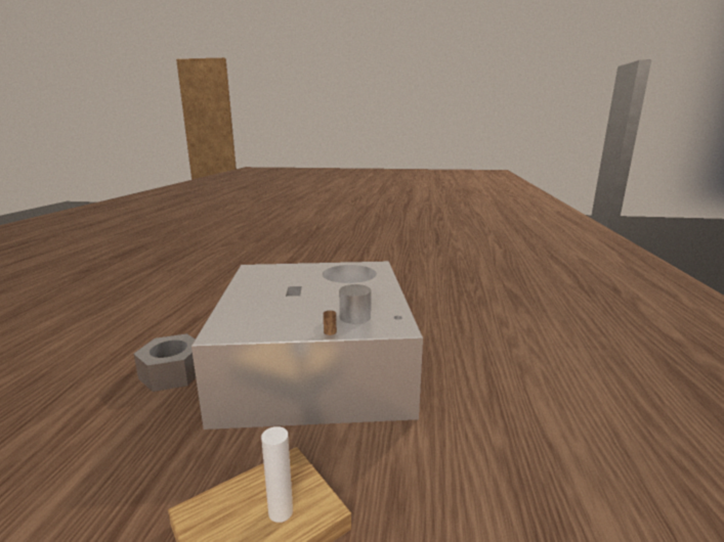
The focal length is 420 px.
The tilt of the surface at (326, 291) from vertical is 90 deg.
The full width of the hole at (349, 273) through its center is 4.4 cm.
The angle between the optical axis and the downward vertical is 71 deg.
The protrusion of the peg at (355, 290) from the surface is 1.8 cm.
